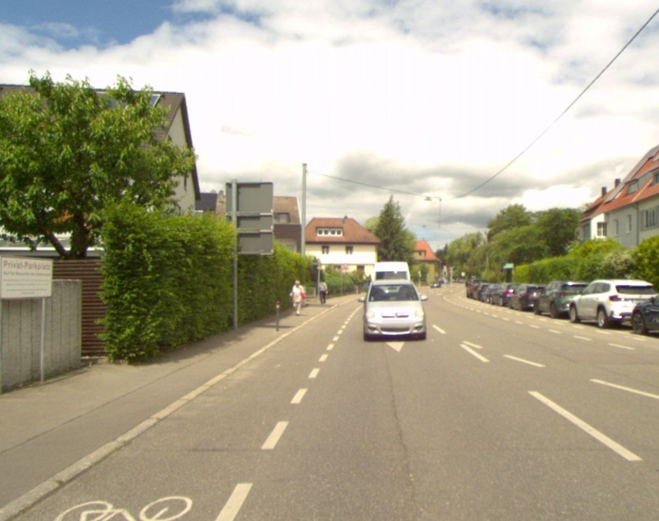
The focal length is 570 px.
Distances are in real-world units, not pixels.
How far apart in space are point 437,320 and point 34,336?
16.3 metres

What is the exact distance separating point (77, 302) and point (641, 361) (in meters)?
11.0

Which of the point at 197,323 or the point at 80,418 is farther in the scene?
the point at 197,323

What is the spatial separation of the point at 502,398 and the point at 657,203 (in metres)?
39.0

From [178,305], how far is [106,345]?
2.16 m

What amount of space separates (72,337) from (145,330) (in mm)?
1196

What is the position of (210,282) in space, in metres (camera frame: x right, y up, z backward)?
(-2.88, -0.58, -14.39)

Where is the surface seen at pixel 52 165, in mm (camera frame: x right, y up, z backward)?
(-5029, 1707, -10991)

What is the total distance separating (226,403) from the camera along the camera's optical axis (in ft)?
27.0

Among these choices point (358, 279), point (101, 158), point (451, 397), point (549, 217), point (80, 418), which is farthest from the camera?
point (358, 279)

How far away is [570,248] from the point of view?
45.4m

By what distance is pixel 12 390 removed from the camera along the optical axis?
865cm

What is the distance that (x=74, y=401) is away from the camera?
847 centimetres

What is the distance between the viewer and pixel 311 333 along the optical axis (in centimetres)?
1824

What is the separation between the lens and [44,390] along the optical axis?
29.7 feet

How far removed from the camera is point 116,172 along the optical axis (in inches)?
446

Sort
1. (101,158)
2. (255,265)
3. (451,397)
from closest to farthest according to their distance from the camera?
(451,397) < (101,158) < (255,265)

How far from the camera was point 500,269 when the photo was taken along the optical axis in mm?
53411

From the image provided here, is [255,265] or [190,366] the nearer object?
[190,366]

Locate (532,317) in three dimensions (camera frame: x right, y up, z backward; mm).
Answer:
(9527, -2644, -25625)

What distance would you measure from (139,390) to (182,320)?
3.21 m

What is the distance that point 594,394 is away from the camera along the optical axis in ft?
26.0

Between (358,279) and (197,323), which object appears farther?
(358,279)
